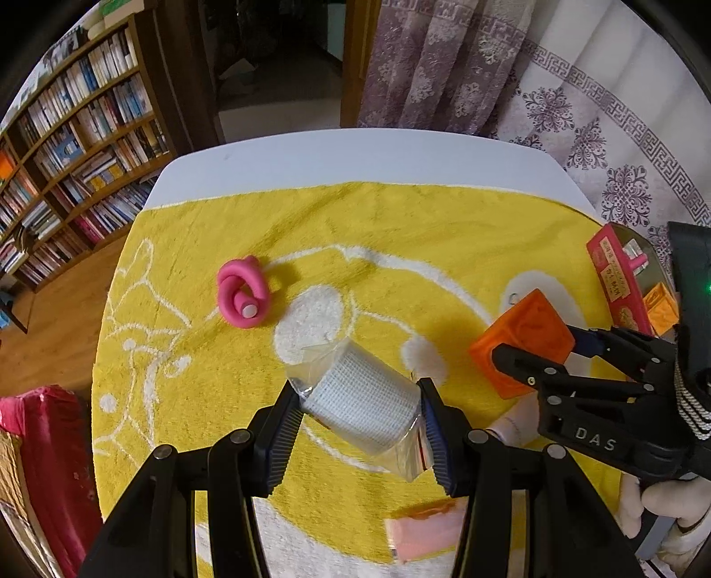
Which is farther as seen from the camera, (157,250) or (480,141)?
(480,141)

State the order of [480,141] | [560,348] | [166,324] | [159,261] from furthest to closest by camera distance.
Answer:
[480,141] > [159,261] > [166,324] > [560,348]

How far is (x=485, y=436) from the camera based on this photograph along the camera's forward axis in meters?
0.074

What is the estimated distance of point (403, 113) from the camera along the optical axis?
0.484m

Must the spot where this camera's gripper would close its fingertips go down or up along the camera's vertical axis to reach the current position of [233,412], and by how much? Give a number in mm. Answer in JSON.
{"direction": "down", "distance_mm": 42}

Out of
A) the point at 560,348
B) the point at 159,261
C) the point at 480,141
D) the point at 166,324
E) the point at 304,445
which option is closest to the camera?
the point at 560,348

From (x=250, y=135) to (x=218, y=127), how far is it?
35.4cm

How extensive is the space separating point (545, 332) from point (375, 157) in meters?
0.314

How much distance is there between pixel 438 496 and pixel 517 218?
0.329 meters

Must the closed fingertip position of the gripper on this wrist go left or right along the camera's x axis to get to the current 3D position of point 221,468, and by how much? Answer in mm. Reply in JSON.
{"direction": "left", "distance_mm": 38}

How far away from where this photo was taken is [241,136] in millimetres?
1416

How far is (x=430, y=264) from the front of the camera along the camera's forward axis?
0.257 meters

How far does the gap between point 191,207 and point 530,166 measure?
1.820ft

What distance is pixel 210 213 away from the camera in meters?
0.274

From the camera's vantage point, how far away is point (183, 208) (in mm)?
277

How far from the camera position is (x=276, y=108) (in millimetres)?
1596

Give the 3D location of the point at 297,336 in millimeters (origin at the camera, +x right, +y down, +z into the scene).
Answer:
(-50, 19, 218)

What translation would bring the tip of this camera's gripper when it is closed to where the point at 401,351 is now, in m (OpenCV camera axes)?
(0.033, -0.004, 0.089)

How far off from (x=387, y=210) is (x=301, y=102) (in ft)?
6.948

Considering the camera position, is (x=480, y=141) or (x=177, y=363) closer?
(x=177, y=363)

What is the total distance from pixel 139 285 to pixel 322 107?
201.9 cm

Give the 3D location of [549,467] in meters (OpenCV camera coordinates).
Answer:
(0.054, 0.044, 0.055)

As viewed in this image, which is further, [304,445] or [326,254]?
[326,254]

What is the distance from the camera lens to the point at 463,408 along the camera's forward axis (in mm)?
201

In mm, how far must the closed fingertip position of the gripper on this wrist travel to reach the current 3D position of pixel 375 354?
87

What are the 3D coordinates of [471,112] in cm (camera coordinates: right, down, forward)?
(24.5, -44.1, 44.4)

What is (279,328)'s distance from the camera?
8.65 inches
